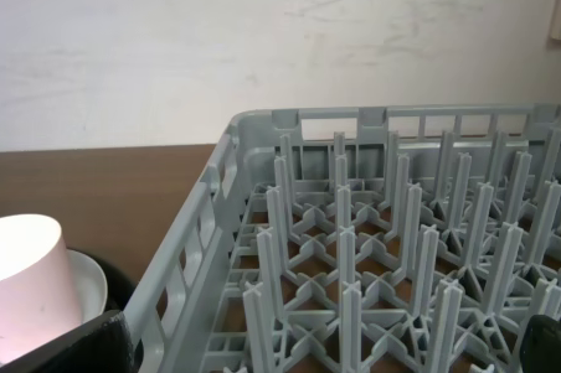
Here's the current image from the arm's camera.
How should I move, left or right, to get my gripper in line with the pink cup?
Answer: left
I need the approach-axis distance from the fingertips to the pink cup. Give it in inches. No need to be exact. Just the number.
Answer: 5
